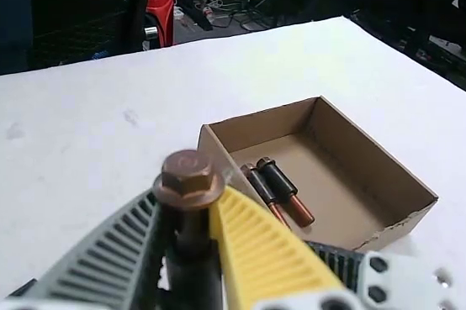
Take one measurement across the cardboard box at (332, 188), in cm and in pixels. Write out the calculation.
True size ≈ 16.3 cm
Opposite edges: (247, 116), (393, 240)
Size in the image = √((393 − 247)² + (240 − 116)²) = 192 px
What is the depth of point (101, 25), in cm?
77.5
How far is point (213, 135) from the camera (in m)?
0.33
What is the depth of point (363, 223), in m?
0.35
